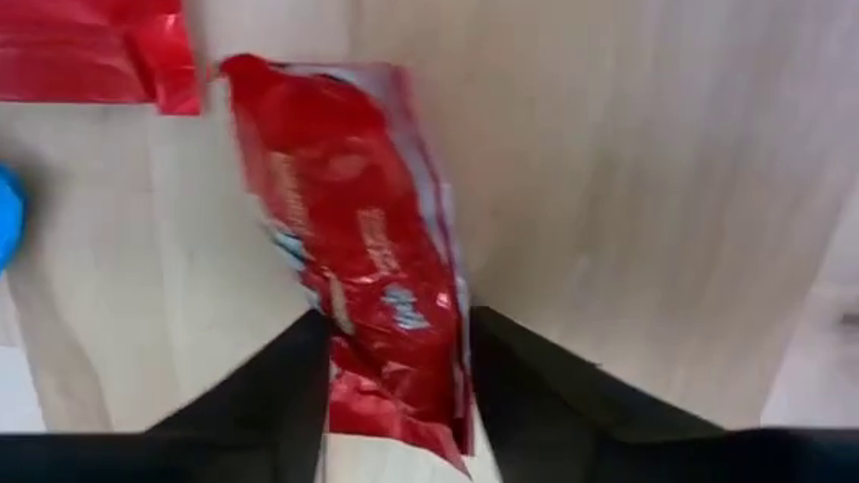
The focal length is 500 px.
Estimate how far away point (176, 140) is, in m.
0.085
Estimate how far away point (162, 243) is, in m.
0.093
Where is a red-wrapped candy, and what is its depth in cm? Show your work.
Location: (374, 266)
Endpoints: (301, 281), (452, 230)
Apparent size = sqrt((452 - 301)^2 + (281 - 230)^2) = 159 px
Real size ≈ 2.6 cm
Depth = focal length * real size / apparent size = 500 * 2.6 / 159 = 8.2 cm
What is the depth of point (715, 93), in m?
0.069
